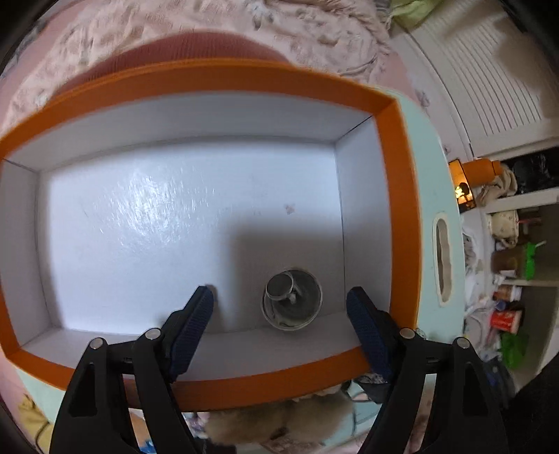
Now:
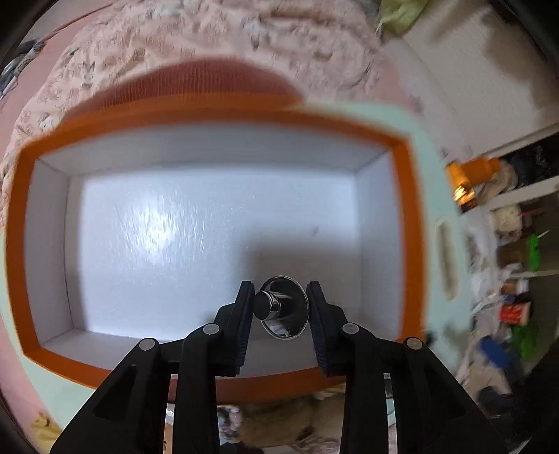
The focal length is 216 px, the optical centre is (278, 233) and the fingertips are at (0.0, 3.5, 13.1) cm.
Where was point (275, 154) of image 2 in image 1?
[262, 127]
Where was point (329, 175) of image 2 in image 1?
[309, 148]
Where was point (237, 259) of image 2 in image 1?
[212, 246]
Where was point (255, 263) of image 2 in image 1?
[230, 251]
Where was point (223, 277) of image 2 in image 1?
[198, 266]
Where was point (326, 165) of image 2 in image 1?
[307, 137]
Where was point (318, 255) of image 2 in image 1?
[299, 241]
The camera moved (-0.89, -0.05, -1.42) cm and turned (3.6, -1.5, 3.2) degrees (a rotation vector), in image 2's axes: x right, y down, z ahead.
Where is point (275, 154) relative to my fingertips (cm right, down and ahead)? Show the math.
Same point in image 1: (262, 127)
Lens distortion: too large to triangulate
Depth ≈ 14.1 cm
Right of the camera ≈ -0.2 cm
Down from the camera ≈ -5.4 cm
From the fingertips = (right, down, depth) − fingertips = (-0.2, -5.4, 14.1) − (0.0, 3.5, 13.1) = (-0.2, -8.9, 1.0) cm
If I closed now, would that point be between the fingertips? no
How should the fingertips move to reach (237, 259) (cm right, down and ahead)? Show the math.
Same point in image 1: (212, 246)
Lens distortion: small
With the camera's turn undone = (212, 246) rotated by (-3.6, 1.5, -3.2) degrees = (219, 263)
Shift in x = 219 − 237 = -18 px
Pixels from centre = 219 − 278 = -59 px
Depth = (focal length × move right − pixels from centre × move ahead) / shift = (216 × (-0.89) − (-59) × (-1.42)) / (-18) = (-192.24 − 83.78) / (-18) = -276.02 / (-18) = 15.3 cm
Right of the camera = (x − centre x) × depth / focal length = (237 − 278) × 15.3 / 216 = -2.9 cm
Down from the camera = (y − centre y) × depth / focal length = (259 − 233) × 15.3 / 216 = 1.8 cm
From the fingertips = (right, down, depth) − fingertips = (-2.9, 1.8, 15.3) − (0.0, 3.5, 13.1) = (-2.9, -1.7, 2.2) cm
If I closed now, would that point be between the fingertips? no
